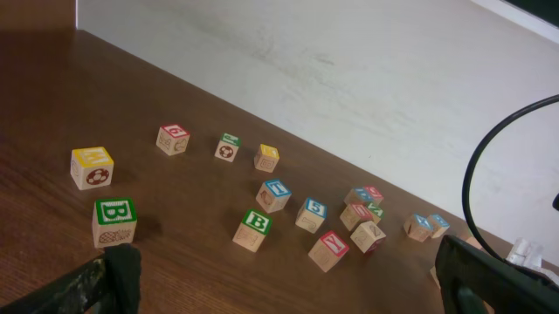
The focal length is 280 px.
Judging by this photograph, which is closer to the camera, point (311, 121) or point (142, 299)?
point (142, 299)

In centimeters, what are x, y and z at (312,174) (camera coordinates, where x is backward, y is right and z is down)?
(-52.6, 6.0, 3.0)

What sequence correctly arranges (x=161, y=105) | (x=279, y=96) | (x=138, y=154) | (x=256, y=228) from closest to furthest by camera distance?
(x=256, y=228)
(x=138, y=154)
(x=161, y=105)
(x=279, y=96)

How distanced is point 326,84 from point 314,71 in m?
0.035

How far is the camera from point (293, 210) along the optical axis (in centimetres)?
41.2

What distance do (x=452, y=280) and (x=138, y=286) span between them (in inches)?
3.77

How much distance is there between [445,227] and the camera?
509 millimetres

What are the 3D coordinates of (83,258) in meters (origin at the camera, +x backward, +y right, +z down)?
(-0.236, -0.165, 0.085)

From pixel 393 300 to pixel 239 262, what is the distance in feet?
0.658

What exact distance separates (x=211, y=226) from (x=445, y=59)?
50.2 centimetres

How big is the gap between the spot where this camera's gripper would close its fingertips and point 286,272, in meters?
0.241

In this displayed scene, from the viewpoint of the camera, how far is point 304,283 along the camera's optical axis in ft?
1.025

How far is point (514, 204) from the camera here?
2.002 ft

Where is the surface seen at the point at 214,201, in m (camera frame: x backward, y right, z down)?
(-0.360, -0.083, 0.055)

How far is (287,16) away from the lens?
539 millimetres

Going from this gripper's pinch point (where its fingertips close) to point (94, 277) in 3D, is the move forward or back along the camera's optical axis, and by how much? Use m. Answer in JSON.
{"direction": "back", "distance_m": 0.023}

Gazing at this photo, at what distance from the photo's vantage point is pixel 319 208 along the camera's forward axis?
38.7 cm

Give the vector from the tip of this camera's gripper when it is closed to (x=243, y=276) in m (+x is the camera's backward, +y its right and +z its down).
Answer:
(-0.193, -0.036, 0.087)

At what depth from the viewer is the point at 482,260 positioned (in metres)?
0.072

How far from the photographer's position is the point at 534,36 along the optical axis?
0.477m

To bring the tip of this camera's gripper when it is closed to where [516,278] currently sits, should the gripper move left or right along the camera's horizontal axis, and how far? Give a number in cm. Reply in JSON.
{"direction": "right", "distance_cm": 5.4}

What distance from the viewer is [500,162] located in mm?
578

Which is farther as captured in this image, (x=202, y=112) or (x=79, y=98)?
(x=202, y=112)

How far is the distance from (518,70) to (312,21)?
38.0 cm

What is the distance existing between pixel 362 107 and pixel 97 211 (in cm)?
49.7

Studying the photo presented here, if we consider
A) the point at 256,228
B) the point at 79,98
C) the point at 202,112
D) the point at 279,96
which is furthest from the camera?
the point at 279,96

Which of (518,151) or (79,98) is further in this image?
(518,151)
